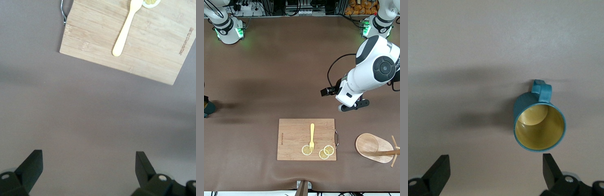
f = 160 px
Operator: Is the cup located at (x=539, y=122) on the gripper's right or left side?
Robot: right
Operator: how far ahead of the gripper tips is the cup located at (x=539, y=122) along its axis
Robot: 16.3 cm
